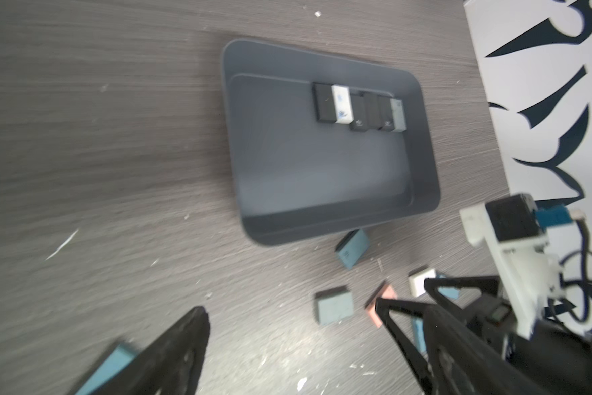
[request] so is the black eraser located at column 358, row 124 left of the tool tip or what
(yes/no)
[reply] no
[request] How far ahead along the tool axis is the white eraser located at column 340, row 91 from the TCP? (Unit: centimetres) Number only.
[reply] 26
[request] How much should the claw move across and up or down to aim at the white eraser located at column 340, row 91? (Unit: centimetres)
[reply] right 4; up 7
